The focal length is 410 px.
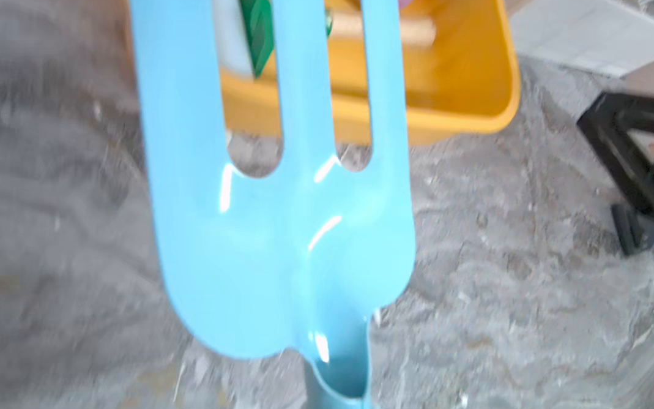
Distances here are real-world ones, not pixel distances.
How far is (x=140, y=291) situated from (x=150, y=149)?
5.46 inches

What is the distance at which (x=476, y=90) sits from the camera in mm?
282

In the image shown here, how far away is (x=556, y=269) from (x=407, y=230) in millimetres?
333

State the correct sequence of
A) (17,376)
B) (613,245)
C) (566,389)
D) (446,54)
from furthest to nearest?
(613,245), (566,389), (446,54), (17,376)

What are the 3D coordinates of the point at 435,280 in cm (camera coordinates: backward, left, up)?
(-28.8, -7.7, -5.0)

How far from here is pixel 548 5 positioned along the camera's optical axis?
33.7cm

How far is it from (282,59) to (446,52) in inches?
9.94

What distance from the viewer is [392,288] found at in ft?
0.324

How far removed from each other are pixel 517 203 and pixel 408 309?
163 millimetres

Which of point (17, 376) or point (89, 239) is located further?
point (89, 239)

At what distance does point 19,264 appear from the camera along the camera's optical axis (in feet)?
0.560

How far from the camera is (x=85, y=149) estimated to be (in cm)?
19.4

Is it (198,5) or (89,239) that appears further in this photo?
(89,239)

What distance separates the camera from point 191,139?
0.075 metres

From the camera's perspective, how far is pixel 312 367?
0.261 ft

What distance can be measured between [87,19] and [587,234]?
0.454 meters

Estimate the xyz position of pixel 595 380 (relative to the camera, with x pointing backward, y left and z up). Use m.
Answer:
(-0.362, -0.242, -0.148)

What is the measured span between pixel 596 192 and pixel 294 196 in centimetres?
47.1

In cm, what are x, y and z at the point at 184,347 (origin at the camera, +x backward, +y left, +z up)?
(-19.6, 6.6, -6.2)

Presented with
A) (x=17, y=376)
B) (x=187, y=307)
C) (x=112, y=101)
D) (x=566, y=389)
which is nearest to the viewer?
(x=187, y=307)

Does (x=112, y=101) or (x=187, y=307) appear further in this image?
(x=112, y=101)

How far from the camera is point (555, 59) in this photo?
452mm

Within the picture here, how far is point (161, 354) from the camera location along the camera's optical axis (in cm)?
19.0
